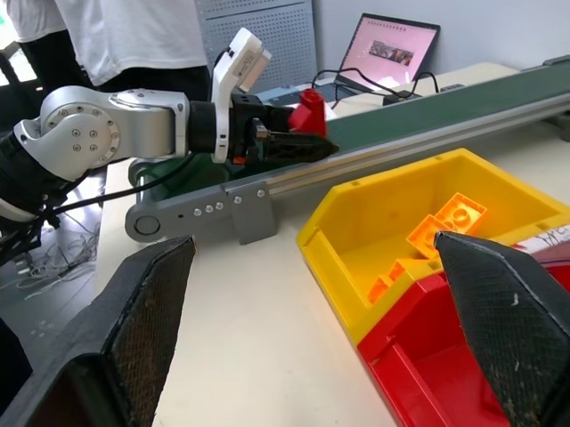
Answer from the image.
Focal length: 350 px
Checking: how far is the spot at (305, 331) from my camera right now? -> ~27.7cm
How far off is the spot at (378, 188) from whoever took this picture? -> ~30.0cm
Let me check the distance from the spot at (411, 140) to the spot at (197, 203). -> ~22.9cm
which of the spot at (197, 203) and the spot at (486, 361) does the camera see from farther away -> The spot at (197, 203)
Measure the spot at (305, 331) to the spot at (378, 188), straight line. -> ~13.4cm
At what distance from the camera does the spot at (411, 140) appear? -> ~36.6cm
